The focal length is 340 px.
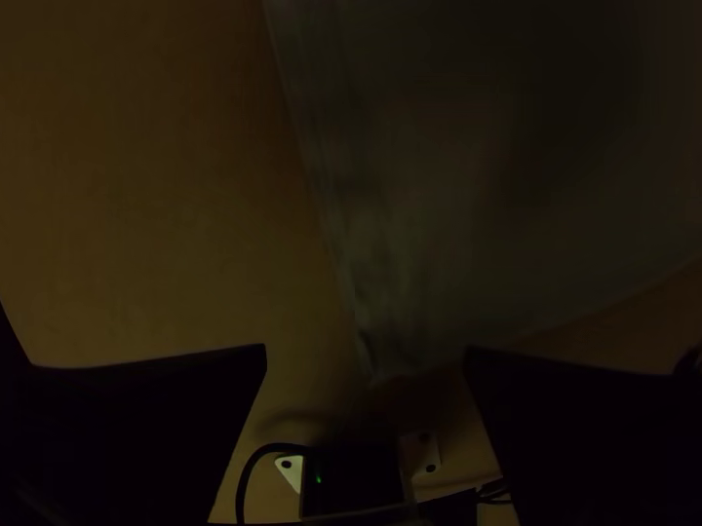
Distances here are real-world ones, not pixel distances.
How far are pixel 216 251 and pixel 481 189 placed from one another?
13.0 cm

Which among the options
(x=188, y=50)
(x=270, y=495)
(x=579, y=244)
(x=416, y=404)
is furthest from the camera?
(x=270, y=495)

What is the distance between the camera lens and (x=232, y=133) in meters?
0.137

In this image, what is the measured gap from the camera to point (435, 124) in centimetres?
13.8

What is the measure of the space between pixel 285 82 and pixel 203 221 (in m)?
0.075

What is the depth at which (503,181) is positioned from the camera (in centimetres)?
14.8

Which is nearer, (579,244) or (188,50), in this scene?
(188,50)

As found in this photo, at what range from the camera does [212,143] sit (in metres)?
0.138

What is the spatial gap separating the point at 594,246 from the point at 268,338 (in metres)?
0.193

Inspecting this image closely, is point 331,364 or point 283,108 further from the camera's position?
point 331,364

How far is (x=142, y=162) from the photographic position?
0.453 feet

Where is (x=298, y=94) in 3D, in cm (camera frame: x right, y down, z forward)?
(-2.3, -7.3, 13.2)

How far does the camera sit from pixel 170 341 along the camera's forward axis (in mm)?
172

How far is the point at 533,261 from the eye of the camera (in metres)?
0.162

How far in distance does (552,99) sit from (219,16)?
16.6cm

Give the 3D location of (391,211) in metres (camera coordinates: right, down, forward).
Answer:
(0.018, -0.023, 0.152)

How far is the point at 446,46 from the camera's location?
125 mm

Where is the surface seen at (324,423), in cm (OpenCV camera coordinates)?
(-1.7, 10.0, 19.4)

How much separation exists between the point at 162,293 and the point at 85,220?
0.065m

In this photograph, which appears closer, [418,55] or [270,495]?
[418,55]

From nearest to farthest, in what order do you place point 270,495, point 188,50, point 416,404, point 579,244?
point 188,50
point 579,244
point 416,404
point 270,495

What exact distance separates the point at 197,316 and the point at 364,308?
0.089 metres

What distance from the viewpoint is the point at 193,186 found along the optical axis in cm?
14.4
